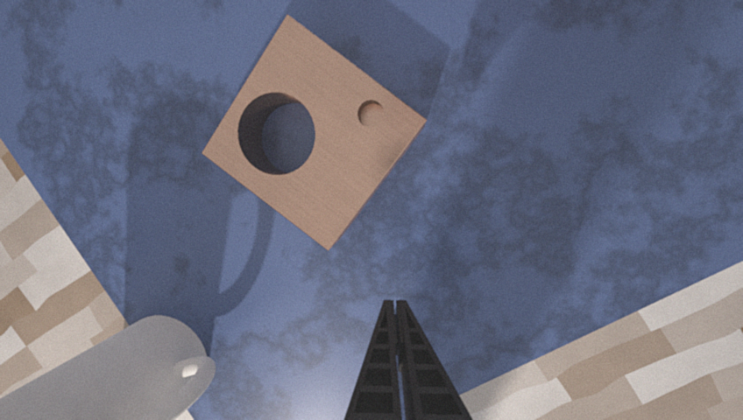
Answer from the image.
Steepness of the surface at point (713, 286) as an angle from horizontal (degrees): 0 degrees
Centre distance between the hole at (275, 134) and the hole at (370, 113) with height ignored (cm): 5.2 centimeters
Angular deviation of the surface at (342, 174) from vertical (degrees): 90 degrees
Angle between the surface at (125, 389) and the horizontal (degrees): 90 degrees
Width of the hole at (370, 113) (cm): 1.4 centimeters
